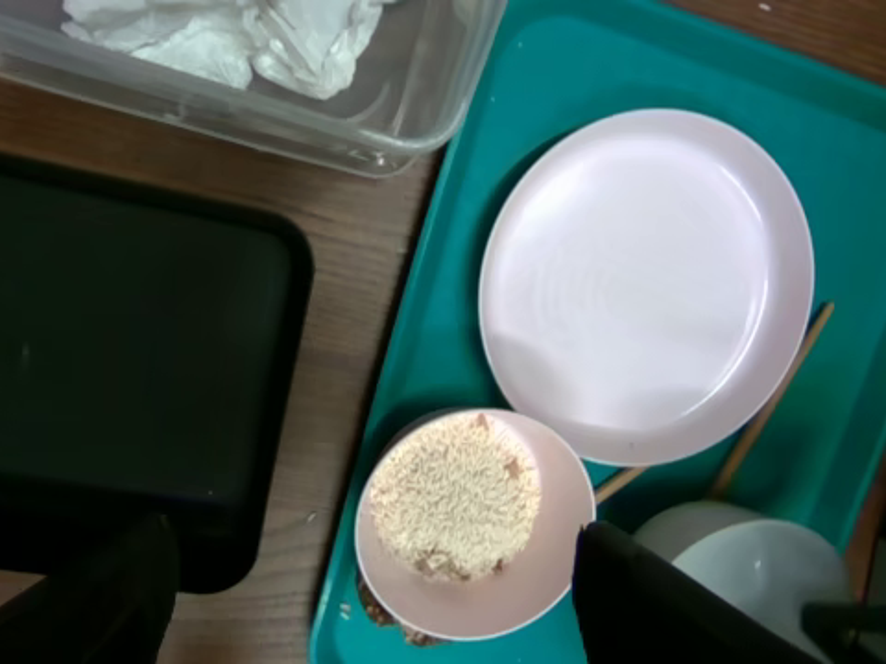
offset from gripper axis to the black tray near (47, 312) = Left 16.2 centimetres / down 4.8 centimetres
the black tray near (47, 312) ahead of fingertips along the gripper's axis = 19.6 centimetres
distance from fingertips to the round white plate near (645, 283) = 28.2 centimetres
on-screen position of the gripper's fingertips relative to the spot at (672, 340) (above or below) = Below
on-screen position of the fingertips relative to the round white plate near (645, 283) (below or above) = Below
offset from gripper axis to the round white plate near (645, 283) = Right 14.7 centimetres / down 4.7 centimetres
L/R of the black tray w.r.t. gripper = Left
